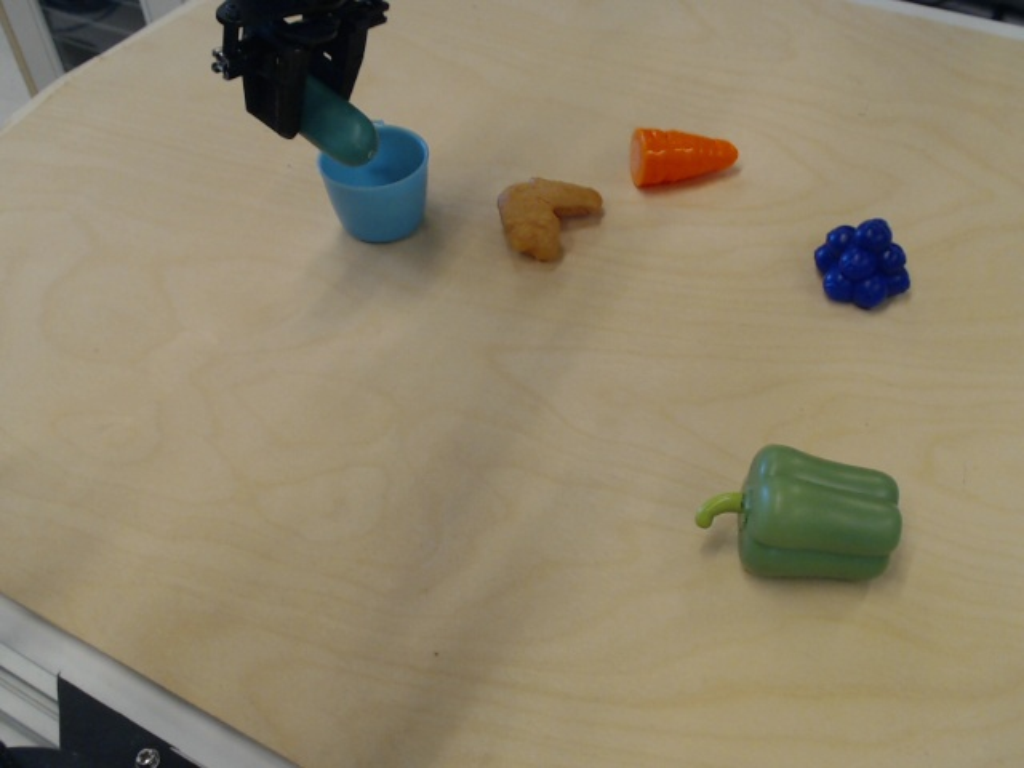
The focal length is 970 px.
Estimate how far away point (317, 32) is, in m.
0.43
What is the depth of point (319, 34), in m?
0.44
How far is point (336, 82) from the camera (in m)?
0.46
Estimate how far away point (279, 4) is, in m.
0.41
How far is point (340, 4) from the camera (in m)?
0.42
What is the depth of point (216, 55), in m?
0.40
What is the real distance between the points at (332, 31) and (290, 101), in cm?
3.9
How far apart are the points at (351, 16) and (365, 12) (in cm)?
1.7
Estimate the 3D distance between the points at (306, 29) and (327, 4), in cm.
2.1
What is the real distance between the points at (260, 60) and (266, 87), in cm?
2.8
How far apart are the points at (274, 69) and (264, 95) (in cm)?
2.7
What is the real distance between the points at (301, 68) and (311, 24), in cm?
2.6
